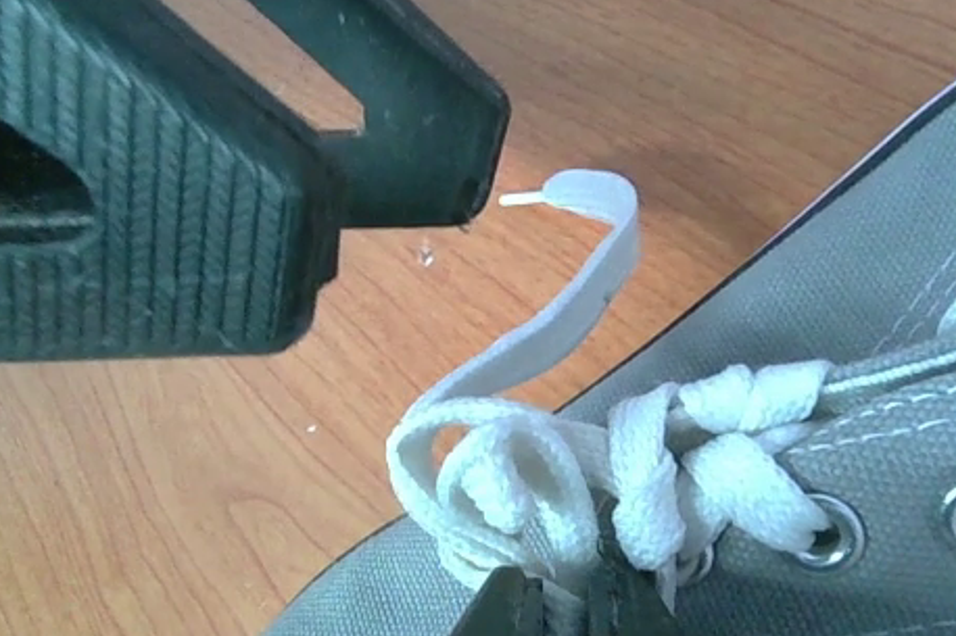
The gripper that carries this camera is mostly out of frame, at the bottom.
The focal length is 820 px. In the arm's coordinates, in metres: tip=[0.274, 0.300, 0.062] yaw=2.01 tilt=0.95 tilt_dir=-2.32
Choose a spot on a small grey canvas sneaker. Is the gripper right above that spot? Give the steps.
Small grey canvas sneaker: at (913, 470)
Spot straight below the gripper: (563, 606)
Offset right in the image ~ 0.040 m
Offset up in the image ~ 0.011 m
Image right, in the arm's axes = (cos(yaw), sin(yaw)) = (cos(2.01), sin(2.01)) = (-0.425, 0.905)
Image up, in the arm's axes = (-sin(yaw), cos(yaw)) = (-0.905, -0.425)
Move = offset right * image right + offset up * image up = 0.040 * (-0.425, 0.905) + 0.011 * (-0.905, -0.425) = (-0.027, 0.032) m
New position = tip + move = (0.274, 0.300) + (-0.027, 0.032) = (0.247, 0.332) m
Length of the move = sqrt((-0.027)**2 + 0.032**2) = 0.042 m
Lined up (within 0.02 m)? 0.042 >= 0.02, so no
